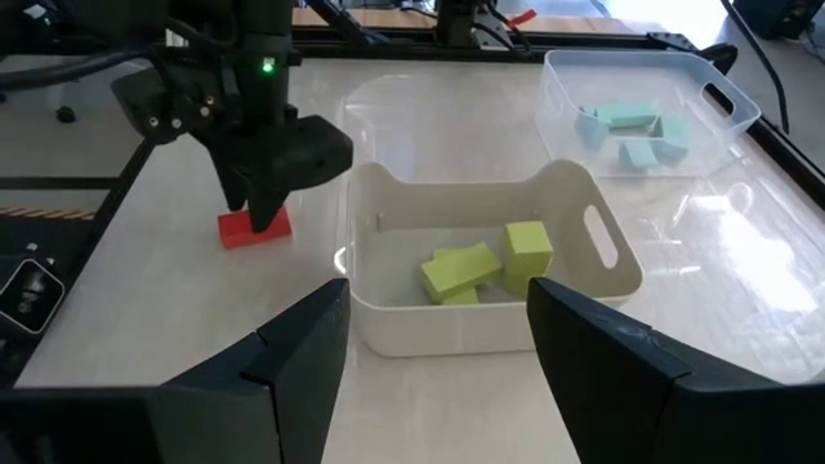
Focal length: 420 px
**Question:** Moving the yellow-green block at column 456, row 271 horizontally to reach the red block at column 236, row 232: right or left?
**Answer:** Left

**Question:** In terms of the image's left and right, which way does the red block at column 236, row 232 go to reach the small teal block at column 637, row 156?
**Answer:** Right

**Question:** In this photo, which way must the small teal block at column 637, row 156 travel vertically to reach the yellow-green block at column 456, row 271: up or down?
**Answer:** Down

